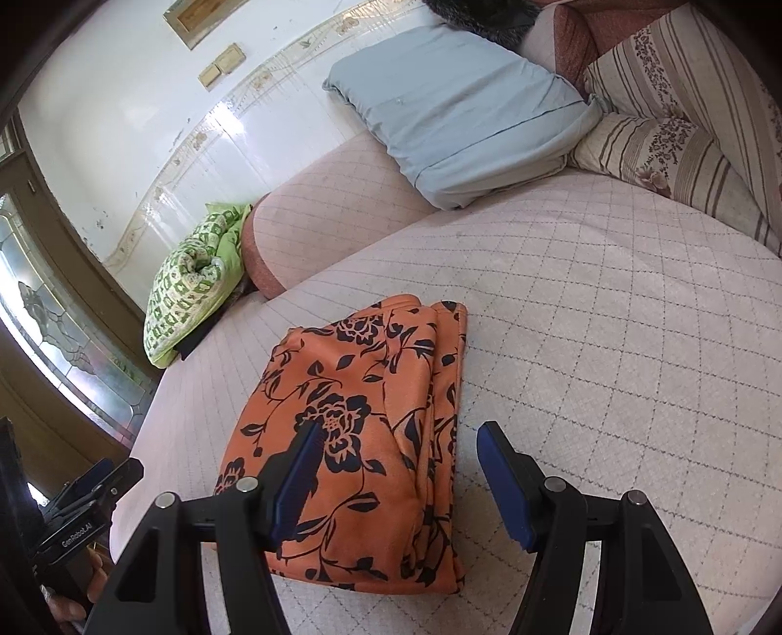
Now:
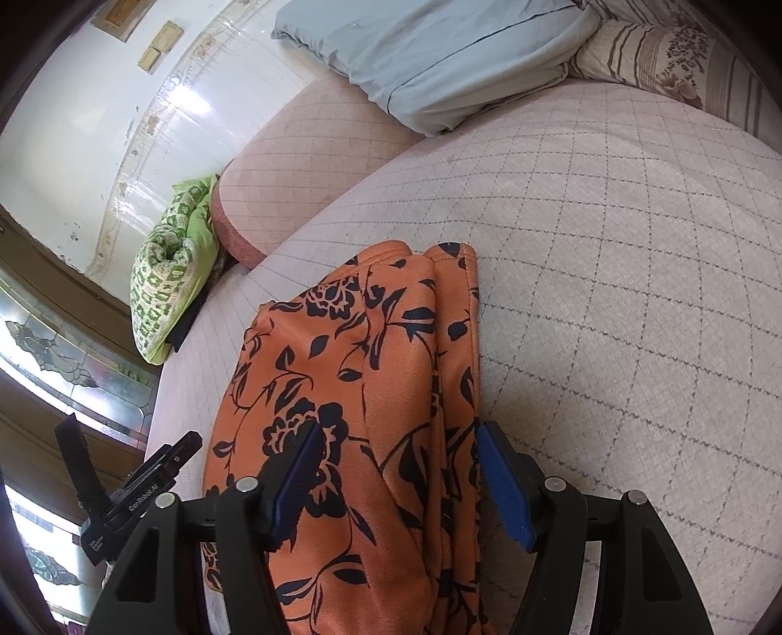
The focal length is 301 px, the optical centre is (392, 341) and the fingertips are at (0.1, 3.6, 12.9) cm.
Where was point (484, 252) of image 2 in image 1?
[473, 311]
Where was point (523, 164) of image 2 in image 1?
[512, 246]
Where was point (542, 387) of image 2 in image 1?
[502, 400]
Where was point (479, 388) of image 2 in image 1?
[459, 397]
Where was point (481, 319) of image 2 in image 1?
[465, 356]
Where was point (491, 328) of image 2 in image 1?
[471, 362]
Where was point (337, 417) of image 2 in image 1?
[362, 403]
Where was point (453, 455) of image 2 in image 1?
[438, 434]
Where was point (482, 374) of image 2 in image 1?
[462, 391]
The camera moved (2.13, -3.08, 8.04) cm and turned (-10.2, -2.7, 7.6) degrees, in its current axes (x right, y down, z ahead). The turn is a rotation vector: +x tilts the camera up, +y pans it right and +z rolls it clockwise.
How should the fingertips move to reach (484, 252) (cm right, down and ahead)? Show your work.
In image 1: (473, 311)
Lens distortion: too large to triangulate
Depth by eye ~ 21.5 cm
Right of the camera ~ 7.0 cm
Down from the camera ~ -6.8 cm
From the fingertips = (right, down, depth) - fingertips = (7.0, -6.8, 21.5) - (0.1, 3.6, 12.9) = (6.9, -10.4, 8.6) cm
Between the fingers? no
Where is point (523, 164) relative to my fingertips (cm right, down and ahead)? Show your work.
In image 1: (512, 246)
Lens distortion: too large to triangulate
Depth by eye ~ 23.9 cm
Right of the camera ~ 13.0 cm
Down from the camera ~ -17.4 cm
From the fingertips = (right, down, depth) - fingertips = (13.0, -17.4, 23.9) - (0.1, 3.6, 12.9) = (12.9, -21.0, 11.0) cm
Between the fingers? no
